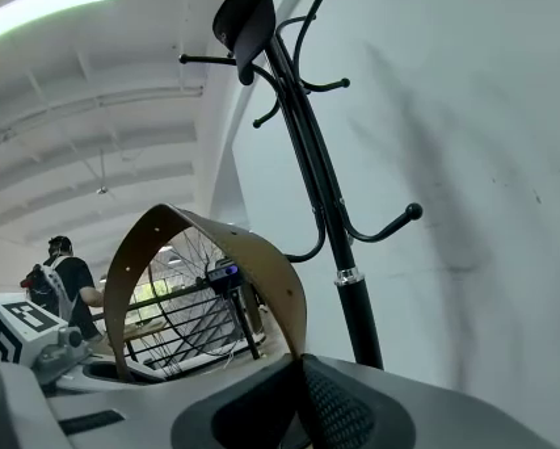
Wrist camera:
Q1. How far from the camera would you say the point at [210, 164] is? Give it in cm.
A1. 259.7 centimetres

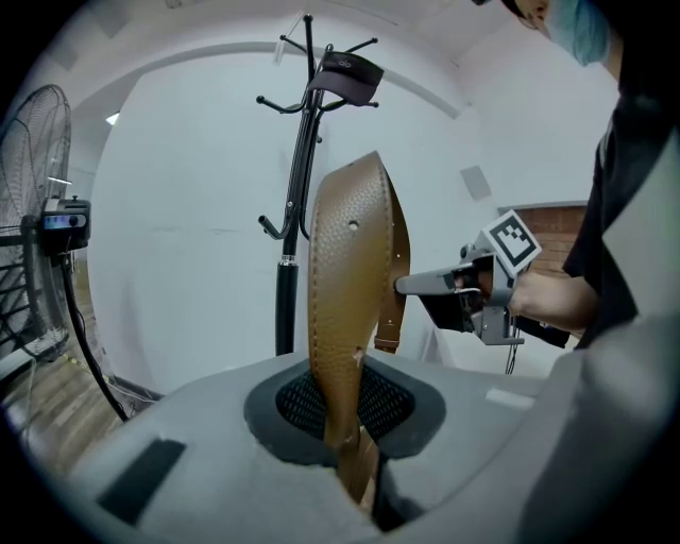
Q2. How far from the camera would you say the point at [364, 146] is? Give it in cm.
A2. 64.2 centimetres

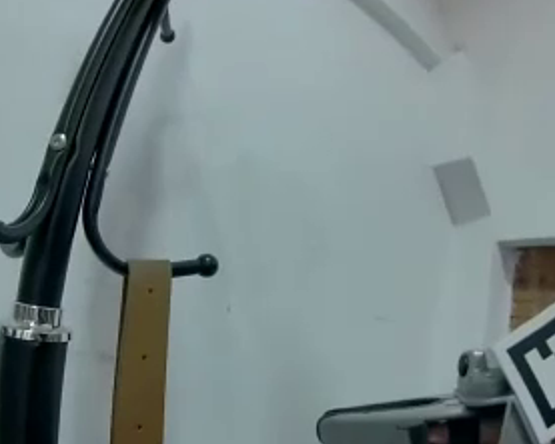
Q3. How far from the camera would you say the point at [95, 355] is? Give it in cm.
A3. 39.0 centimetres

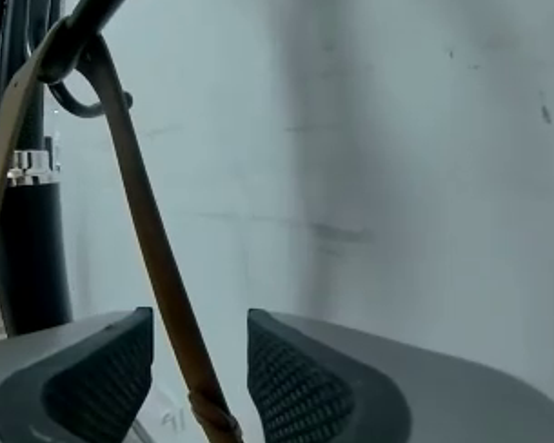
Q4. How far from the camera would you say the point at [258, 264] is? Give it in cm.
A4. 38.8 centimetres

